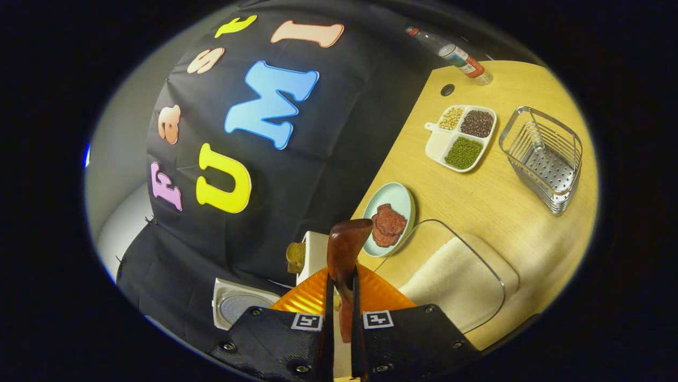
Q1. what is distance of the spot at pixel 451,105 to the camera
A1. 13.1 inches

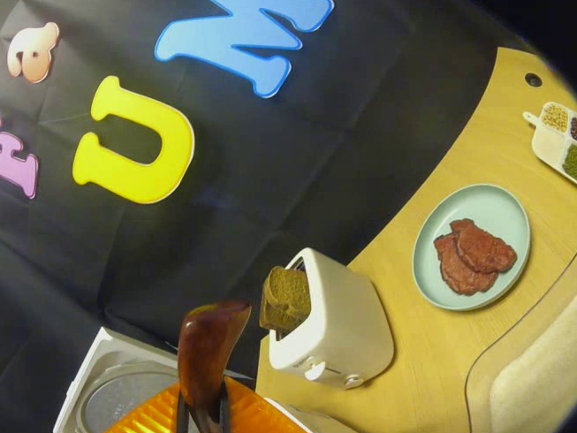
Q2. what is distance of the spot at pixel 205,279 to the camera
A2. 27.9 inches

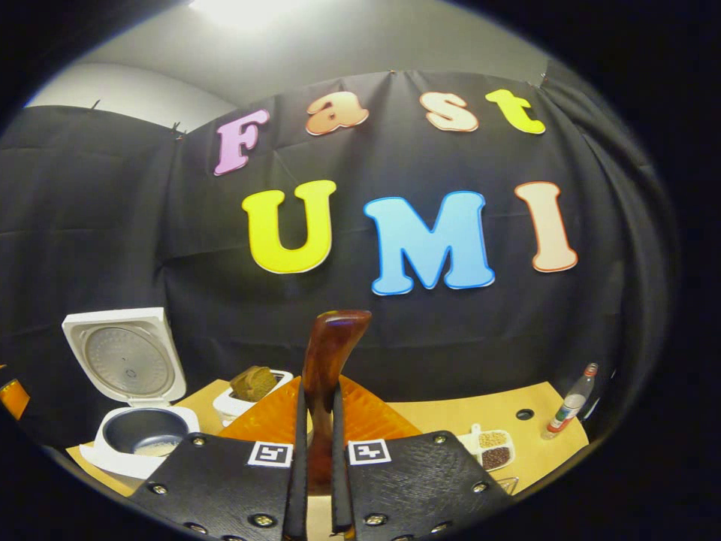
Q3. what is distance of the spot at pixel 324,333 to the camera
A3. 3.8 inches

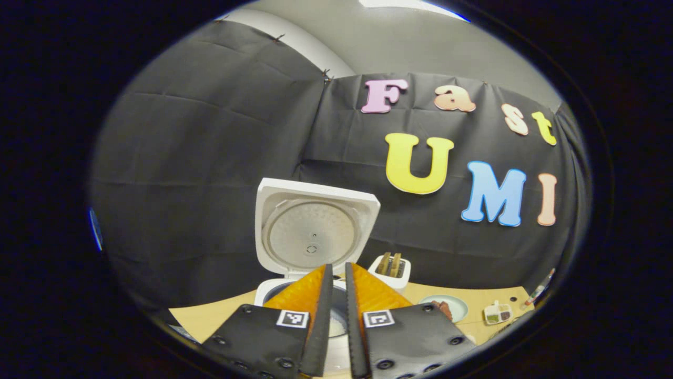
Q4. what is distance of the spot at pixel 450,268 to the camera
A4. 23.5 inches

